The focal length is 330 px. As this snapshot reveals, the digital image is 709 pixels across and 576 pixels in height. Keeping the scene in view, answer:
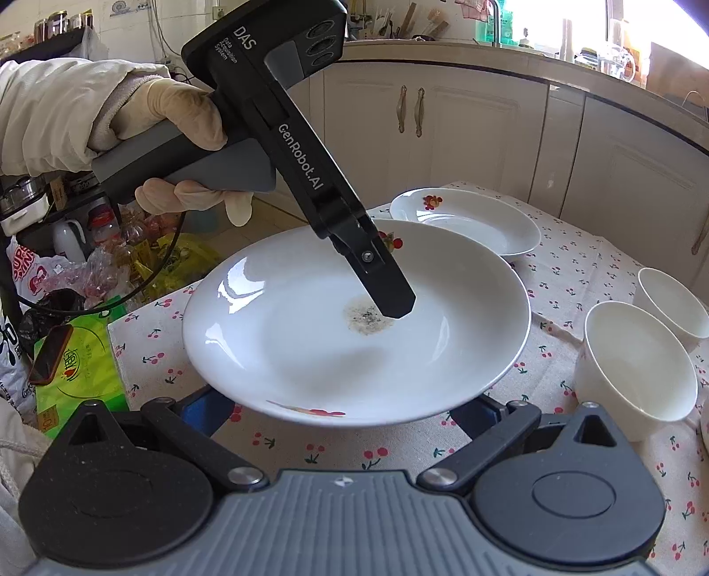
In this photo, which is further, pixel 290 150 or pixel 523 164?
pixel 523 164

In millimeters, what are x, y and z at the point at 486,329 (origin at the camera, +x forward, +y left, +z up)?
(137, -63, -11)

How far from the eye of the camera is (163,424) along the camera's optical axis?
0.072 meters

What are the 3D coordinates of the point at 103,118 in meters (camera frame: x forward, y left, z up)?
(0.144, 0.153, 0.118)

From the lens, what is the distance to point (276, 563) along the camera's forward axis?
0.036 m

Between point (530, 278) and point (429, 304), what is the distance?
0.210m

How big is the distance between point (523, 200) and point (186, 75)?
1.563 meters

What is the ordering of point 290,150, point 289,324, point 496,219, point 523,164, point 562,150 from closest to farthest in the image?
1. point 290,150
2. point 289,324
3. point 496,219
4. point 562,150
5. point 523,164

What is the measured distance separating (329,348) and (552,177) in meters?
0.724

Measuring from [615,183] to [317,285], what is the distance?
0.700m

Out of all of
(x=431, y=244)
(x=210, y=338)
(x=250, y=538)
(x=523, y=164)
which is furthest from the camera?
(x=523, y=164)

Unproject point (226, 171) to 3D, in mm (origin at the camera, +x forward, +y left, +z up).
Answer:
(176, 69, 78)

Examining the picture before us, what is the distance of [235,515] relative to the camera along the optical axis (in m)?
0.045

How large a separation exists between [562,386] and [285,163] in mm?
232

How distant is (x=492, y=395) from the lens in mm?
200

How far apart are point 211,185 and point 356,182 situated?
974mm

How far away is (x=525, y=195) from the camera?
0.675 meters

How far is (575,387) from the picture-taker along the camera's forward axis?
181mm

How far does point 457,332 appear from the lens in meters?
0.147

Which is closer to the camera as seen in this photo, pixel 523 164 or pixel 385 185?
pixel 523 164

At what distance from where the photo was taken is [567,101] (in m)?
0.480

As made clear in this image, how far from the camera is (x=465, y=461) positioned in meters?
0.061
